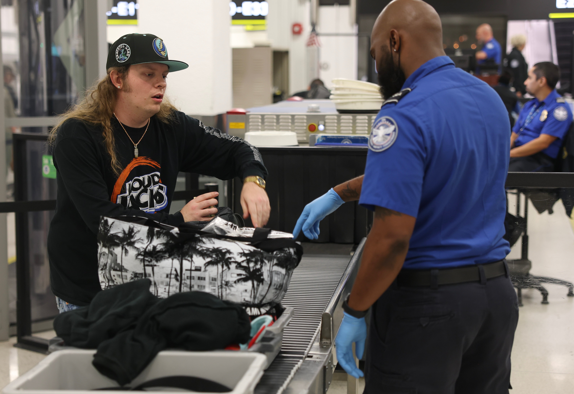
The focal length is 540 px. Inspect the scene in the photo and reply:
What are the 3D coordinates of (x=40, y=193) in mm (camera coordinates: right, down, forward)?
(-1703, -24, 3738)

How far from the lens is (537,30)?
13344 mm

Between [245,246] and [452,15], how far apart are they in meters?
9.89

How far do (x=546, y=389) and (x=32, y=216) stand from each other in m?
3.32

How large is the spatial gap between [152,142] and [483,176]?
102cm

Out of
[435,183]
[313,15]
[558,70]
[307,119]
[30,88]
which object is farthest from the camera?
[313,15]

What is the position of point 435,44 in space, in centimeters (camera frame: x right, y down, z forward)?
(38, -39, 137)

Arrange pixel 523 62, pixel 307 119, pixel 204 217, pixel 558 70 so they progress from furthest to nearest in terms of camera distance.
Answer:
pixel 523 62
pixel 558 70
pixel 307 119
pixel 204 217

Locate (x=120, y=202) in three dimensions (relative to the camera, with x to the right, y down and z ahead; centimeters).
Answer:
(-50, 2, 164)

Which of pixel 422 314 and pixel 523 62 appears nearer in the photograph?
pixel 422 314

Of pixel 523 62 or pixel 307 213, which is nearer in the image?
pixel 307 213

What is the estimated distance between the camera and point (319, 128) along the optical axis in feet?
9.87

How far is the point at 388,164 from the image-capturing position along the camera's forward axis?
1223 millimetres

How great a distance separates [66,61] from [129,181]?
264cm

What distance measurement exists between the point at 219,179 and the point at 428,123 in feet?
7.01

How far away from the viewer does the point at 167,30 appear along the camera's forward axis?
3.84 metres

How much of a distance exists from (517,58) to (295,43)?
6012 mm

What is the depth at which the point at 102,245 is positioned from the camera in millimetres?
1357

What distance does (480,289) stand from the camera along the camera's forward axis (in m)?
1.34

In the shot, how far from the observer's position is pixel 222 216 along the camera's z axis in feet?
5.40

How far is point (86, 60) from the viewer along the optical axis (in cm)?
376

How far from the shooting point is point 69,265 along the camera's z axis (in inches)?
65.9

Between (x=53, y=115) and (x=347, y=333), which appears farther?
(x=53, y=115)
